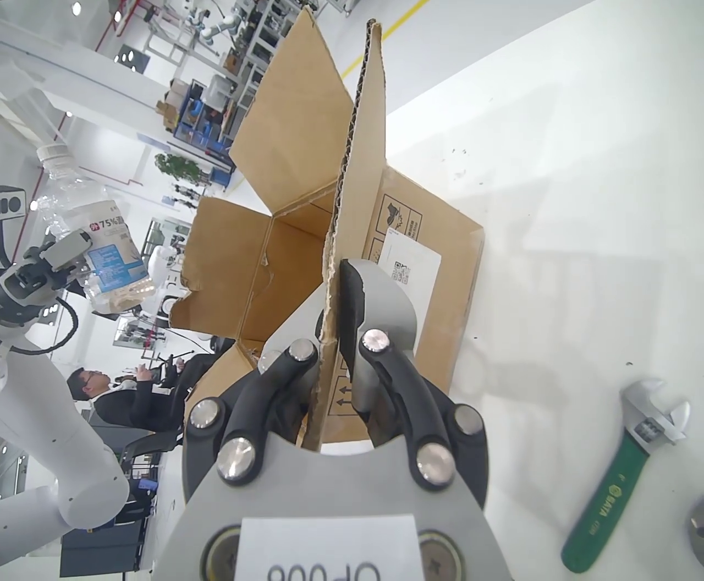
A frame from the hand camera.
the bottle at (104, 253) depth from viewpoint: 275mm.
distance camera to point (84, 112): 4028mm.
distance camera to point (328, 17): 3478mm.
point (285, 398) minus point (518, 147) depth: -211mm.
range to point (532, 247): 257mm.
